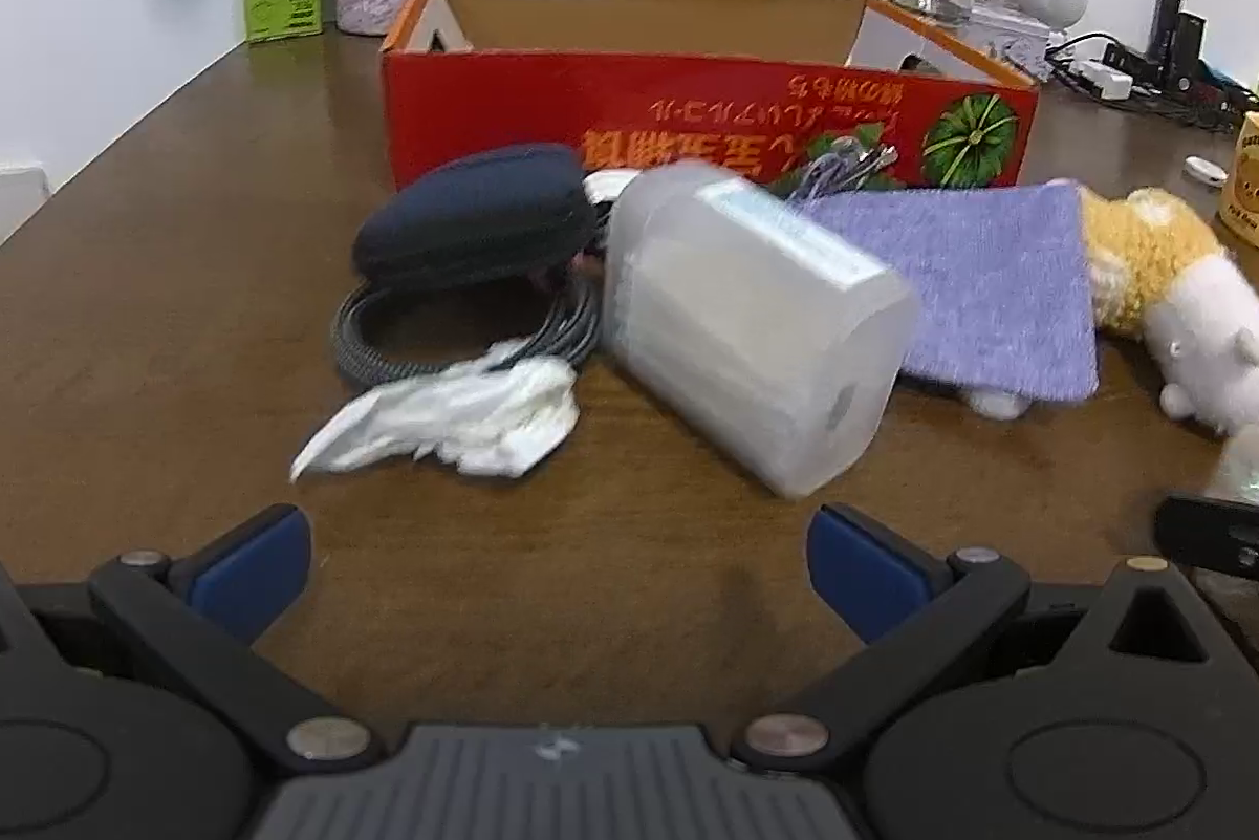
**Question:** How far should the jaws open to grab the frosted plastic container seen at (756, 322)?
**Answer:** 0.09 m.

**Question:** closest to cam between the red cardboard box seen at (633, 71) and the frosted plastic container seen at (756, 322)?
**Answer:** The frosted plastic container.

